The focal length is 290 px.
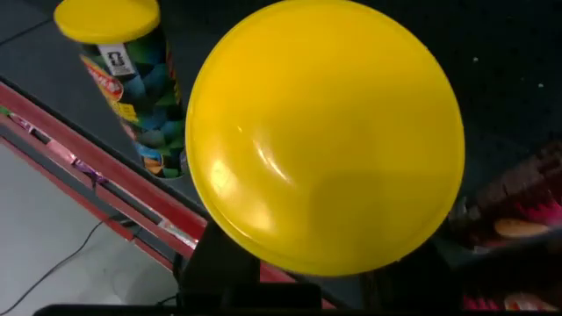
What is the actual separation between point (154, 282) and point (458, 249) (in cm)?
111.3

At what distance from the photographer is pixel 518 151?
0.38 meters

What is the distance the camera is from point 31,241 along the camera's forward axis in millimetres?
1128

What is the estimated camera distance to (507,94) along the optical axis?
0.34m

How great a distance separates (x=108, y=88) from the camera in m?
0.24

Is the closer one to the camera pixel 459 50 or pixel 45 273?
pixel 459 50

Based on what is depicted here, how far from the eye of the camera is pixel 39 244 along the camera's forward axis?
113.7 cm

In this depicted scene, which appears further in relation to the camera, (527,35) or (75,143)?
(75,143)

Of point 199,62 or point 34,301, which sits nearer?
point 199,62

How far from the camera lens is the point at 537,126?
1.139 ft

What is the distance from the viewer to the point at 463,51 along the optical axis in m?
0.34

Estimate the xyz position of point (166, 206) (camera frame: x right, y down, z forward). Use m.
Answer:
(-0.137, 0.052, 0.360)

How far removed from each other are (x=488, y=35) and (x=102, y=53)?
0.38 meters

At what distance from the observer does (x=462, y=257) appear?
13.08 inches

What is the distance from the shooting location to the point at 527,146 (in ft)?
1.21

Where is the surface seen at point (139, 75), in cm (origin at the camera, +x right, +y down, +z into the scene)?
(-11.2, -7.3, 23.4)

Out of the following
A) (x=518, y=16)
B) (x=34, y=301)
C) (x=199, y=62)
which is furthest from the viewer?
(x=34, y=301)

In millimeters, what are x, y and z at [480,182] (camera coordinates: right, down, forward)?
(277, 23, 393)

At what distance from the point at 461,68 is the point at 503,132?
4.14 inches

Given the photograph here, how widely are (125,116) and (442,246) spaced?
1.228 ft

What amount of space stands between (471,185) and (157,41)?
0.41m

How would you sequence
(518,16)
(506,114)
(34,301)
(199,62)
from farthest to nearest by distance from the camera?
(34,301), (199,62), (506,114), (518,16)

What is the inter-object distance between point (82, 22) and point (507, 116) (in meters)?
0.45
